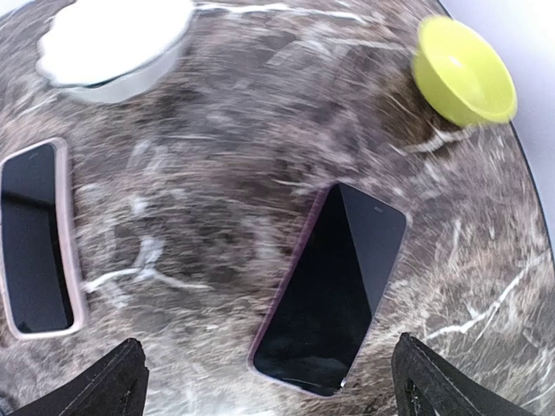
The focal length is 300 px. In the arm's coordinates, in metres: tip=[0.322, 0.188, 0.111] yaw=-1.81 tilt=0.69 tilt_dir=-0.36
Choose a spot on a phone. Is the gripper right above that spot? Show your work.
Phone: at (309, 340)
Spot straight below the gripper: (255, 321)
Offset right in the image ≈ 0.035 m
Offset up in the image ≈ -0.014 m
Image right, in the arm's axes = (cos(yaw), sin(yaw)) = (cos(-1.81), sin(-1.81)) = (-0.237, -0.972)
Image up, in the arm's axes = (-sin(yaw), cos(yaw)) = (0.972, -0.237)
Move = offset right · image right + offset up · image up = 0.035 · (-0.237, -0.972) + (-0.014) · (0.972, -0.237) = (-0.022, -0.031) m
Goal = tip + move = (0.322, 0.188) + (-0.022, -0.031) = (0.300, 0.157) m
Distance to move = √((-0.022)² + (-0.031)²) = 0.038 m
Lined up (within 0.02 m)? 0.038 ≥ 0.02, so no
